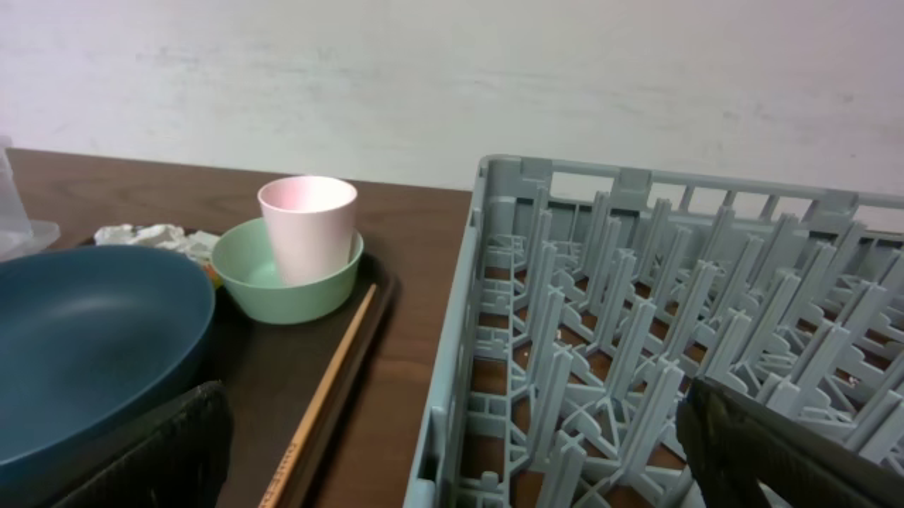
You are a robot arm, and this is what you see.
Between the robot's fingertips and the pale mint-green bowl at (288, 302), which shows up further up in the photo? The pale mint-green bowl at (288, 302) is further up in the photo.
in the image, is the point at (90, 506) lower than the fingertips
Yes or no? Yes.
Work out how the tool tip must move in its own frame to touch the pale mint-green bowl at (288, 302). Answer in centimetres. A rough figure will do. You'd move 12 cm left, 10 cm down and 22 cm forward.
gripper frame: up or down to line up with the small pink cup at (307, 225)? To aim directly at the small pink cup at (307, 225), the end effector must shift, in its own frame, down.
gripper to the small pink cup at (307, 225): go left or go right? Left, judging by the image.
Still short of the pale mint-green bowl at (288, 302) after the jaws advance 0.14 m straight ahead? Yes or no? yes
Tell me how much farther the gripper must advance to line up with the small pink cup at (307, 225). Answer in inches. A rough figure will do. 10 in ahead.
